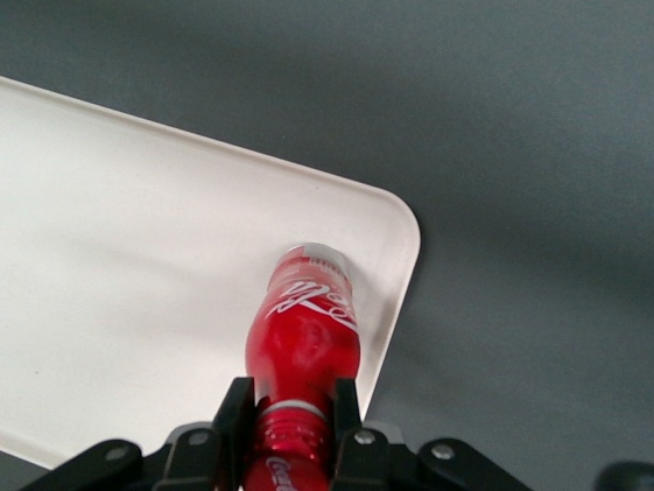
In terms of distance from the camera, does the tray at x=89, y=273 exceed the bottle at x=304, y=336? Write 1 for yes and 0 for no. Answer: 1
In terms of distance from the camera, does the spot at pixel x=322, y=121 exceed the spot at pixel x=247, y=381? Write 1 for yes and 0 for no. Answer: 1
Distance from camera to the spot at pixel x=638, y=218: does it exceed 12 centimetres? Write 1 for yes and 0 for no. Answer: 1
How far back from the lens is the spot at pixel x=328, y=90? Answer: approx. 30.8 centimetres
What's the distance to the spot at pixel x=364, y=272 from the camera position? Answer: approx. 30.9 centimetres
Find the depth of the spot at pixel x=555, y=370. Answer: approx. 30.4 centimetres
